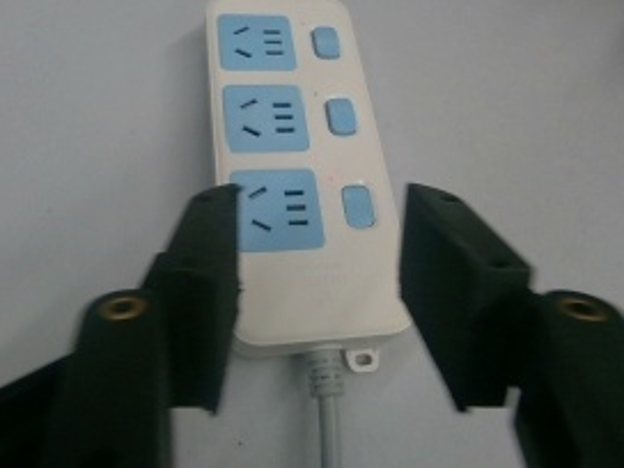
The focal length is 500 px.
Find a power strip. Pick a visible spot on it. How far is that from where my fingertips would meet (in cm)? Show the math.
Where the fingertips would meet: pixel (320, 226), depth ≈ 11.4 cm
Power strip: pixel (297, 134), depth ≈ 21.1 cm
Ahead = object depth - fingertip depth = 21.1 - 11.4 = 9.7 cm
Right of the fingertips ≈ -0.1 cm
Down from the fingertips ≈ -3.2 cm
Distance = √(ahead² + right² + down²) = √(9.7² + (-0.1)² + (-3.2)²) = 10.2 cm
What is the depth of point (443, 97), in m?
0.268
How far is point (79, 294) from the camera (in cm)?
19.8
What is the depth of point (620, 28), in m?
0.311
